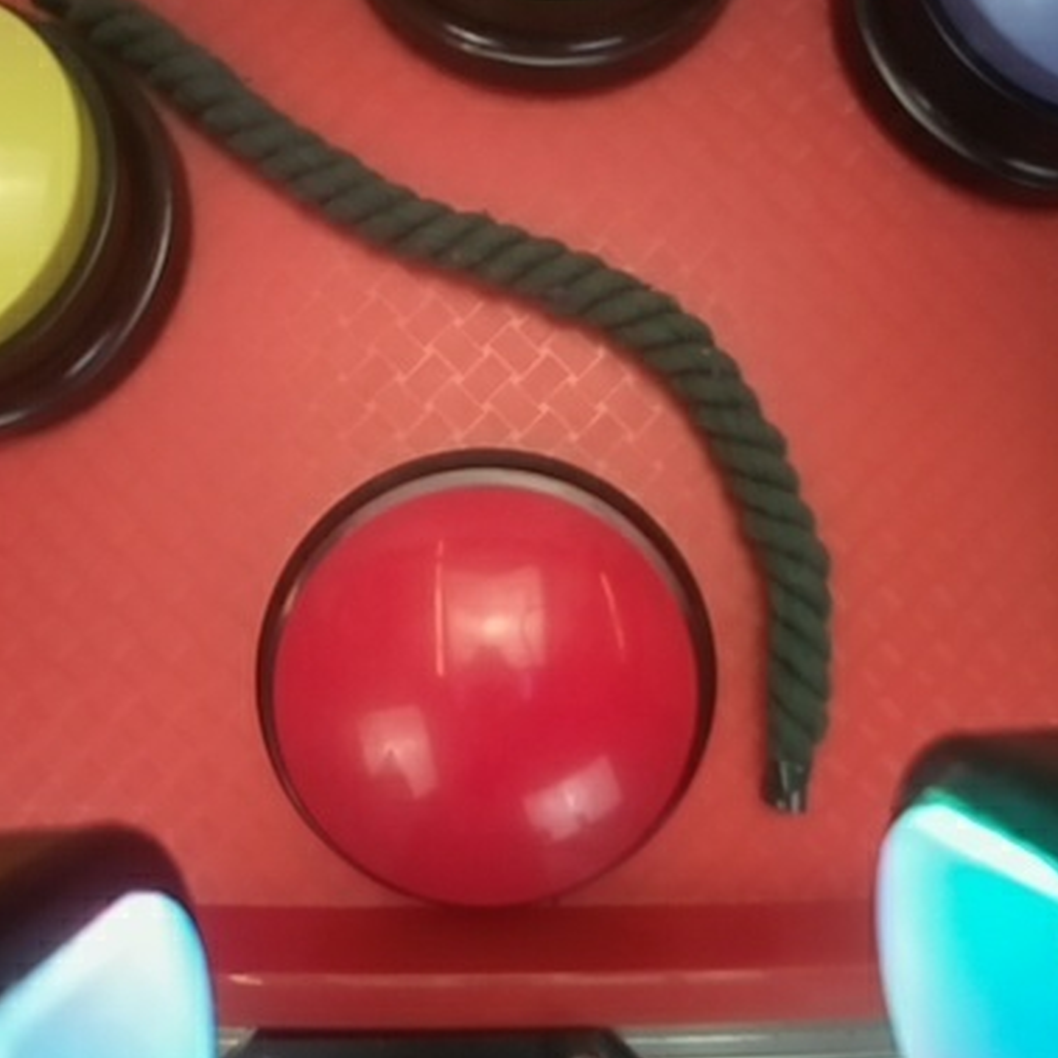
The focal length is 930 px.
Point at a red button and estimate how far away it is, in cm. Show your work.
Position in the image: (491, 647)
Edge pixels: (487, 468), (487, 905)
Apparent span = 905 - 468 = 437 px
Physical span: about 7.0 cm
Distance from the camera = focal length * physical span / apparent span = 930 * 7.0 / 437 = 14.9 cm
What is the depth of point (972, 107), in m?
0.174
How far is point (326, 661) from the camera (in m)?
0.143
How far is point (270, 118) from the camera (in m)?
0.173
